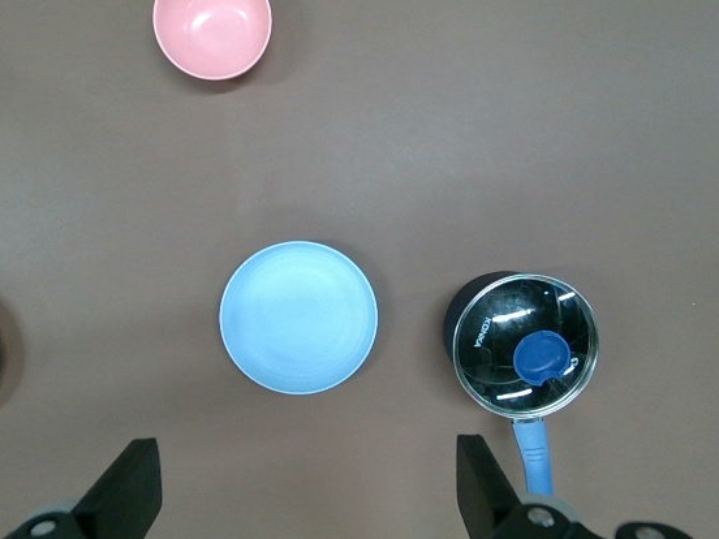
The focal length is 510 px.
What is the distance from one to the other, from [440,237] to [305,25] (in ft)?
1.041

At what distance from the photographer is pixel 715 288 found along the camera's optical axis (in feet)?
2.227

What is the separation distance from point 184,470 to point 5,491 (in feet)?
0.787

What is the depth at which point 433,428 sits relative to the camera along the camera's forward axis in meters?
0.678

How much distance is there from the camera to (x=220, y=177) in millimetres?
632

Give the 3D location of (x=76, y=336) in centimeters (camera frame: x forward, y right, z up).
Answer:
(64.3, -37.0, -8.8)

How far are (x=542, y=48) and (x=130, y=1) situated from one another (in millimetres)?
517

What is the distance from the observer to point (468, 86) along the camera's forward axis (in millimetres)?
636

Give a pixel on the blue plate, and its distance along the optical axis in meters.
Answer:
(300, 318), 0.654 meters

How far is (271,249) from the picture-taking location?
0.634 meters

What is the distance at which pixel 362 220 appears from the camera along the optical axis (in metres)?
0.650

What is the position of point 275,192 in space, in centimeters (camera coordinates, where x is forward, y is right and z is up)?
(63.8, -10.7, 9.9)

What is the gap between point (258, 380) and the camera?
64.3cm

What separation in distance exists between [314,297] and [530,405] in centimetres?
30.4

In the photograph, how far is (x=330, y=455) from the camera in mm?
676
